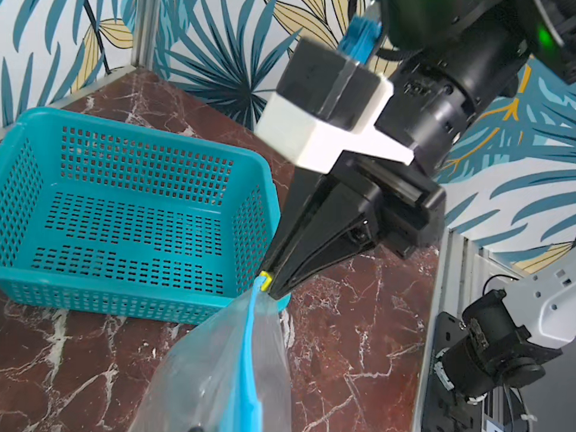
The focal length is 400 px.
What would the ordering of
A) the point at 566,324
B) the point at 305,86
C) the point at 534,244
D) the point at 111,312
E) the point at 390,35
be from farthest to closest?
the point at 534,244 > the point at 566,324 > the point at 111,312 > the point at 390,35 > the point at 305,86

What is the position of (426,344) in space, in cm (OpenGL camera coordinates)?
(19.6, -17.8, -64.6)

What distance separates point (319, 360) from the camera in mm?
549

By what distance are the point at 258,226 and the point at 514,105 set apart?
458 mm

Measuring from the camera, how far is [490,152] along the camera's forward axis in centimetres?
76.6

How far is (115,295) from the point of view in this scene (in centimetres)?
40.6

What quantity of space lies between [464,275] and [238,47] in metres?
0.585

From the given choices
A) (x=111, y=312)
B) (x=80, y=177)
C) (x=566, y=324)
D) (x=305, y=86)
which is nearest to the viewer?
(x=305, y=86)

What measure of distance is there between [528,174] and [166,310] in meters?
0.642

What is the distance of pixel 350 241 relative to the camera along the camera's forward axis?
0.261m

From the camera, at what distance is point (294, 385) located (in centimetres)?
51.1

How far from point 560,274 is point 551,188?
337 millimetres

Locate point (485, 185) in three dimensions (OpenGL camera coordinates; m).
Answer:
(0.340, 0.050, -0.800)

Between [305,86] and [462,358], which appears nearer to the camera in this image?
[305,86]

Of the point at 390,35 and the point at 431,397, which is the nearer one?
the point at 390,35

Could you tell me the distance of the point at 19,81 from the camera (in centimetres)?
59.8

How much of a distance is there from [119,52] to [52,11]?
0.731ft

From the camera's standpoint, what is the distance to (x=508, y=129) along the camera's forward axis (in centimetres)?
73.7

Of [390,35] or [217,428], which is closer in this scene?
[217,428]

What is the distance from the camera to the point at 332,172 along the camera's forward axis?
244 millimetres

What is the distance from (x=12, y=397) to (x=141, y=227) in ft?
0.862

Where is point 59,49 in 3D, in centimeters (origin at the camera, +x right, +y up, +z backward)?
(-41.2, 28.2, -65.2)

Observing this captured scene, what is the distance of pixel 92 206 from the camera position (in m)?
0.550
